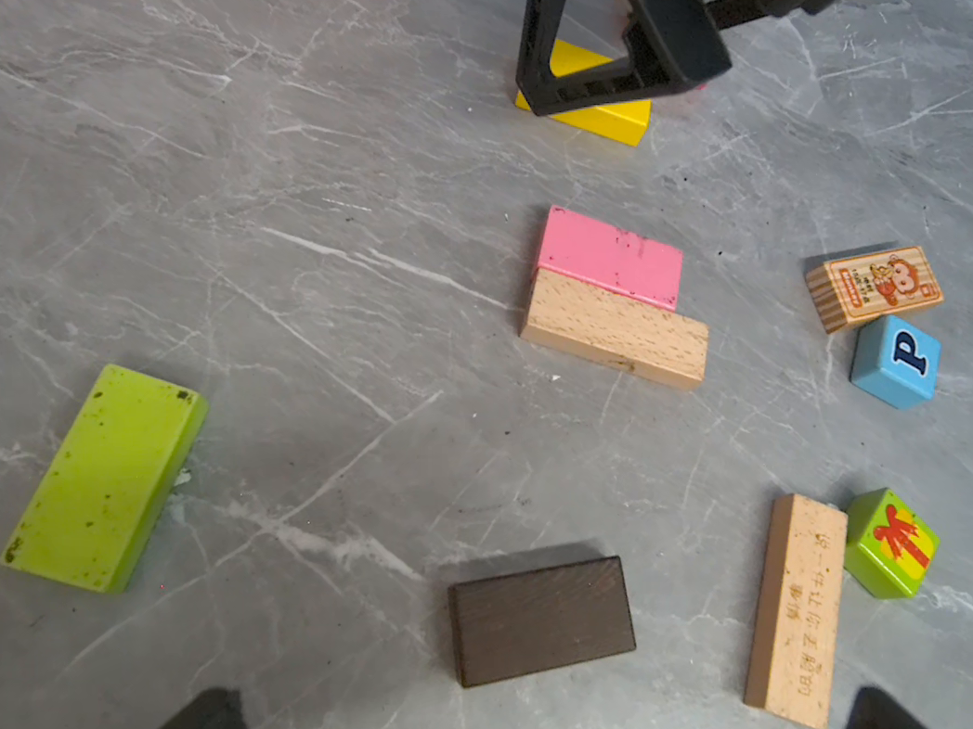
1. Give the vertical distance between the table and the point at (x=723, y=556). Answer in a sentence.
The point at (x=723, y=556) is 0 in above the table.
